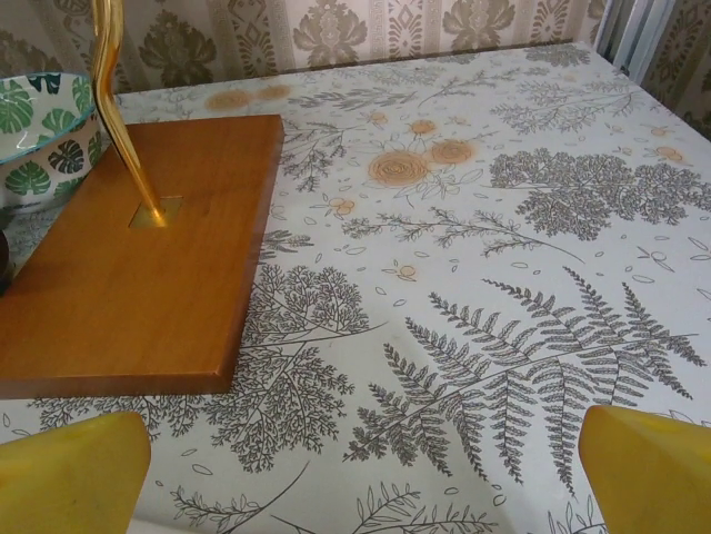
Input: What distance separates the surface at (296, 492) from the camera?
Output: 16.0 centimetres
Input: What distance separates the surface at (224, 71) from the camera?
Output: 41.6 centimetres
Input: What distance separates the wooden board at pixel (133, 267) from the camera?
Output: 22.0 centimetres
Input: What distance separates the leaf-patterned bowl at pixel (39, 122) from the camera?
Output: 30.8 centimetres
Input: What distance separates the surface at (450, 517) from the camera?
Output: 15.1 centimetres
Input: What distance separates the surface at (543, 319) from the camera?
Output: 20.5 centimetres
